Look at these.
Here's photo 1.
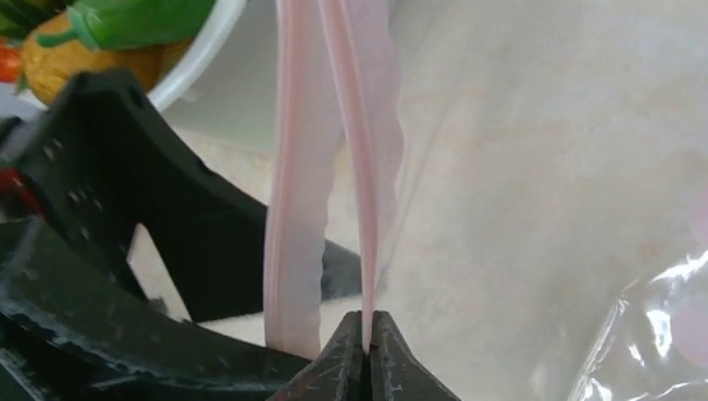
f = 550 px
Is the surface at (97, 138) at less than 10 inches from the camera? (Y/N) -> Y
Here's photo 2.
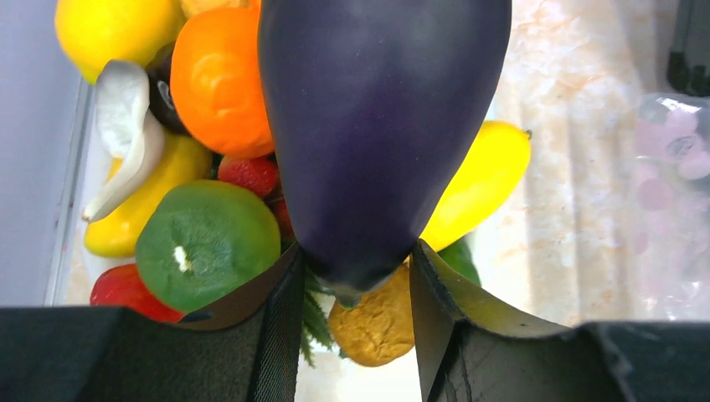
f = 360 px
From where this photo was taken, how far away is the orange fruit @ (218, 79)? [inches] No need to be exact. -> 7 inches
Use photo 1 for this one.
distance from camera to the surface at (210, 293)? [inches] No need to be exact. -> 8 inches
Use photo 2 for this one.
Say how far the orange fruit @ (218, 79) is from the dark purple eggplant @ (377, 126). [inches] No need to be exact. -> 5 inches
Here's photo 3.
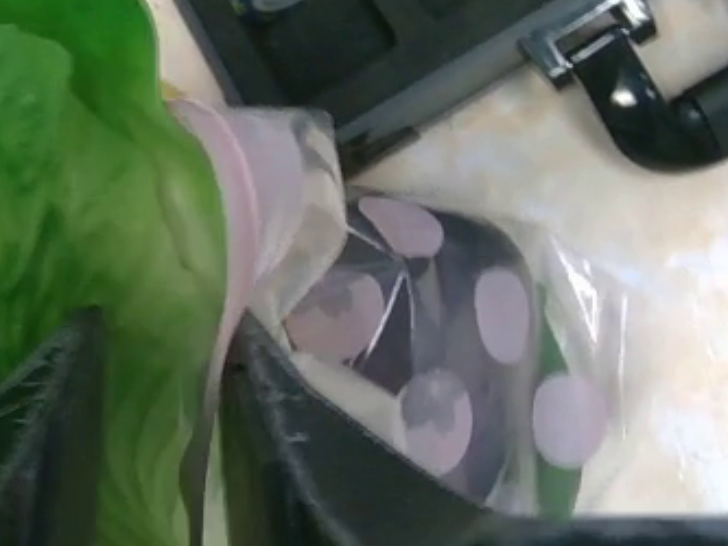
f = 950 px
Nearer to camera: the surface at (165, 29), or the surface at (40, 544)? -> the surface at (40, 544)
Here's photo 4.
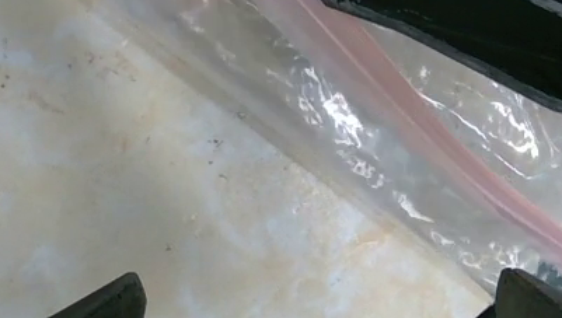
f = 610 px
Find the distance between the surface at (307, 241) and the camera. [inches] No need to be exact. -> 9 inches
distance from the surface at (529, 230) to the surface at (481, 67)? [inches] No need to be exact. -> 6 inches
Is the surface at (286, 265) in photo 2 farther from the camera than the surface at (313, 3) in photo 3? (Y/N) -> N
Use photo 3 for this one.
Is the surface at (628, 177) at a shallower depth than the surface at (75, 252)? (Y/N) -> N
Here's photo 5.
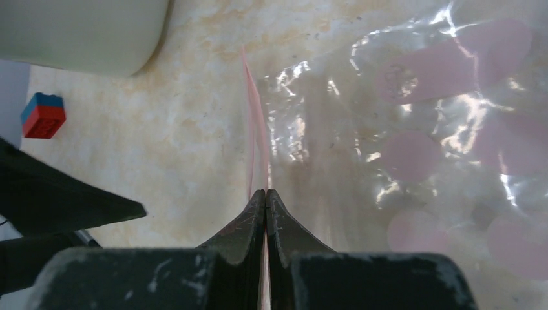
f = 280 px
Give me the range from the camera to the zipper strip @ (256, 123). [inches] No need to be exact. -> 8 inches
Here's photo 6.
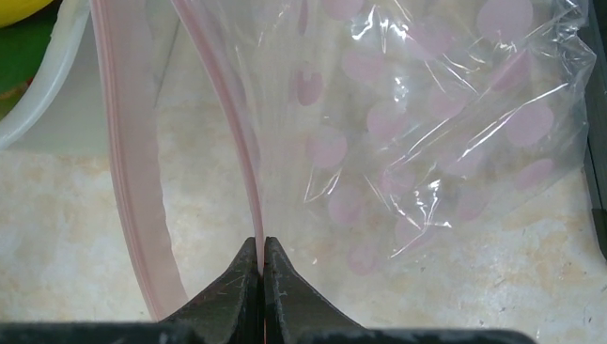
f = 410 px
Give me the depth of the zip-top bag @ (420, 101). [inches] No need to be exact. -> 12 inches
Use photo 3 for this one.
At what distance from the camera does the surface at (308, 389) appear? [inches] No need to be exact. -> 4 inches
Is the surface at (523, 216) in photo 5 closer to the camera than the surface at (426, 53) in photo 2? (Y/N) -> N
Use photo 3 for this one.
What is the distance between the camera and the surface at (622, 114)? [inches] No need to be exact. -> 12 inches
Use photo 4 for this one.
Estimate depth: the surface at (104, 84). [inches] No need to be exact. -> 8 inches
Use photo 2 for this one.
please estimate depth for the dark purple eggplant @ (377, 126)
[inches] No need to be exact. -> 4 inches
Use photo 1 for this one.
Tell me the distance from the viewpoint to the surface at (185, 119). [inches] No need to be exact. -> 13 inches
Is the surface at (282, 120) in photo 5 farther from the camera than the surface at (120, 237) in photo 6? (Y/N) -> N
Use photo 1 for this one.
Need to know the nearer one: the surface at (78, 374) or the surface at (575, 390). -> the surface at (78, 374)
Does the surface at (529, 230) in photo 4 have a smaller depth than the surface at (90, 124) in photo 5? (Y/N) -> Y
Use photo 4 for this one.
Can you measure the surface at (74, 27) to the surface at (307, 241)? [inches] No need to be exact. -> 4 inches
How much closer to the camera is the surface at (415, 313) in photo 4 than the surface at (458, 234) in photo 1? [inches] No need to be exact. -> 3 inches
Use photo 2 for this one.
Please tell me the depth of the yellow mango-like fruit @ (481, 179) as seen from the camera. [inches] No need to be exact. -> 8 inches
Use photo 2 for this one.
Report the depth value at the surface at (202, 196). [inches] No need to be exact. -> 7 inches
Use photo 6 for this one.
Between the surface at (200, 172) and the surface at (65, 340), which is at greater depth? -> the surface at (200, 172)
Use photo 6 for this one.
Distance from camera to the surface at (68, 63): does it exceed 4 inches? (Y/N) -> Y
